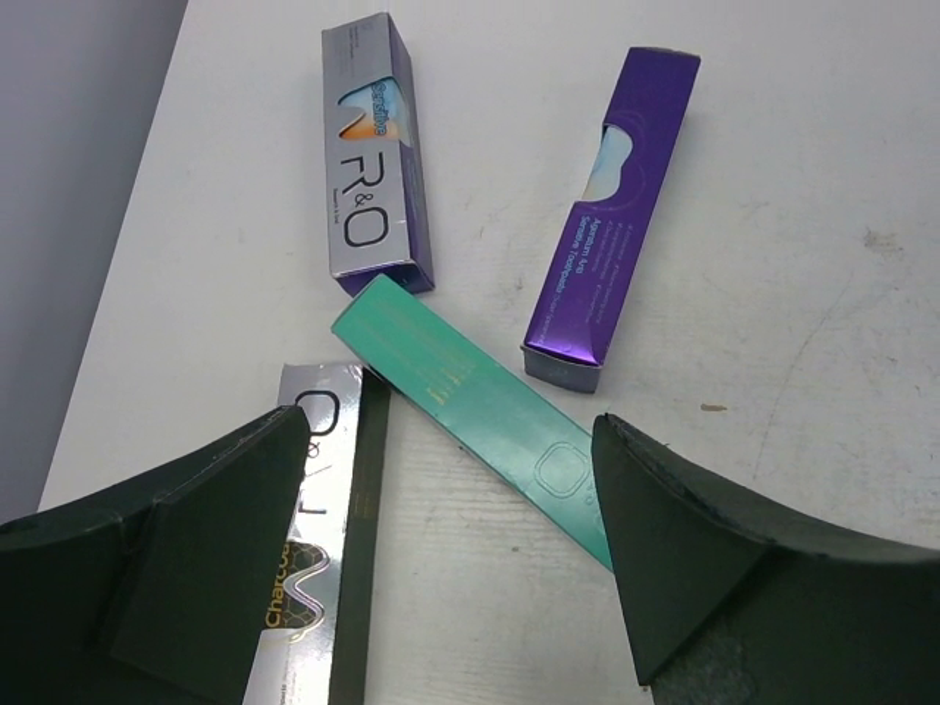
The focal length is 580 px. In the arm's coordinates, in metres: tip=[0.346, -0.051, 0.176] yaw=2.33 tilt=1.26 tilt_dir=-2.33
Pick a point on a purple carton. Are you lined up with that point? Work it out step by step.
Purple carton: pixel (582, 297)
Going straight down, the gripper lands at: (515, 505)
Offset right in the picture ≈ 0.039 m
Offset up in the picture ≈ 0.091 m
Picture right, in the arm's axes = (cos(yaw), sin(yaw)) = (cos(2.33), sin(2.33)) = (-0.688, 0.725)
Picture up, in the arm's axes = (-sin(yaw), cos(yaw)) = (-0.725, -0.688)
Move = offset right × picture right + offset up × picture up = 0.039 × (-0.688, 0.725) + 0.091 × (-0.725, -0.688) = (-0.093, -0.034) m
New position = tip + move = (0.346, -0.051) + (-0.093, -0.034) = (0.253, -0.085) m
Distance to move = √((-0.093)² + (-0.034)²) = 0.099 m
Lined up (within 0.02 m)? 0.099 ≥ 0.02, so no
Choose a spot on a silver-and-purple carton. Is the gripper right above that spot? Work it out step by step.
Silver-and-purple carton: pixel (376, 231)
Going straight down, the gripper lands at: (515, 505)
Offset right in the picture ≈ -0.070 m
Offset up in the picture ≈ 0.143 m
Picture right, in the arm's axes = (cos(yaw), sin(yaw)) = (cos(2.33), sin(2.33)) = (-0.688, 0.725)
Picture up, in the arm's axes = (-sin(yaw), cos(yaw)) = (-0.725, -0.688)
Move = offset right × picture right + offset up × picture up = -0.070 × (-0.688, 0.725) + 0.143 × (-0.725, -0.688) = (-0.056, -0.149) m
New position = tip + move = (0.346, -0.051) + (-0.056, -0.149) = (0.290, -0.200) m
Distance to move = √((-0.056)² + (-0.149)²) = 0.159 m
Lined up (within 0.02 m)? 0.159 ≥ 0.02, so no
